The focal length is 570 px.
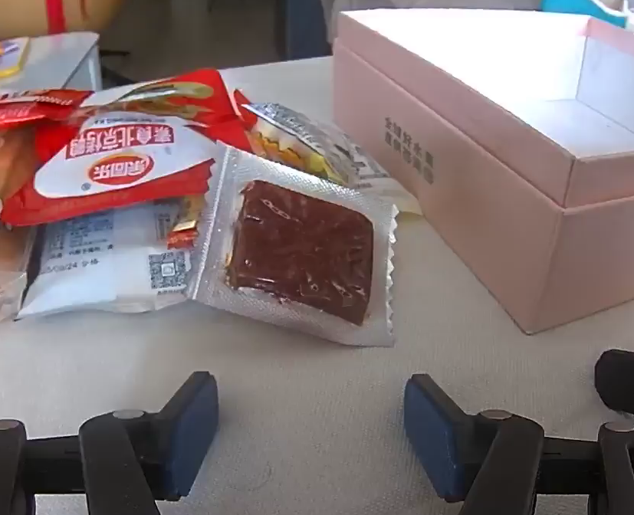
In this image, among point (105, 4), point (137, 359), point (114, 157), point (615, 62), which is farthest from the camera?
point (105, 4)

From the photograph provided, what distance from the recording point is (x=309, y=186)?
0.202m

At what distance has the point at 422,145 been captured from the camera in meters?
0.236

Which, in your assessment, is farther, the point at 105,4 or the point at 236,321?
the point at 105,4

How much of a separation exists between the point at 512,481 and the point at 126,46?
104.41 inches

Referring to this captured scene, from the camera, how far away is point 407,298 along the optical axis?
207 mm

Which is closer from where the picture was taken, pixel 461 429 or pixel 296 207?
pixel 461 429

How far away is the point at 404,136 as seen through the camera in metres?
0.251

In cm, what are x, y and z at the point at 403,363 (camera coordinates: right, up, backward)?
(2.8, -3.4, -18.0)

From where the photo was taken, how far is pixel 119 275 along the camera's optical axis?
188 mm

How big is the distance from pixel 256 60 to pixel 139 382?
216.5 centimetres

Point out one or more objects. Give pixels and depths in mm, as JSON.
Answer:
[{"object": "dark brown slab", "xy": [302, 250], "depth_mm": 189}]

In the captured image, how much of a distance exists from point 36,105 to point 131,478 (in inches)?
8.64

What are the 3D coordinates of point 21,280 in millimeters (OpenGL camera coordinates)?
(-105, -8, -184)

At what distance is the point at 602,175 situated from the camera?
160 mm

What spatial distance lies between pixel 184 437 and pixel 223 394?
0.204 feet

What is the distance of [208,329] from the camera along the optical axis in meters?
0.191

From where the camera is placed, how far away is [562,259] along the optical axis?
17.3cm
